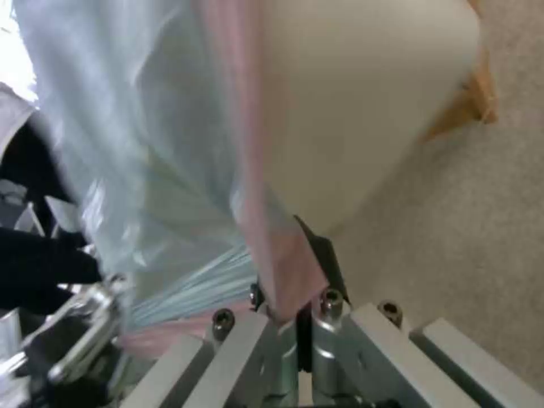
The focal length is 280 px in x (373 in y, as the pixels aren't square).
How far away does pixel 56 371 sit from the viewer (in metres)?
0.18

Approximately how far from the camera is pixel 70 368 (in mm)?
186

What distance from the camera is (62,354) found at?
18.5 cm

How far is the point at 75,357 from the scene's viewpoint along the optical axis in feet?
0.62

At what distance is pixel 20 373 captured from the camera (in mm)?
193
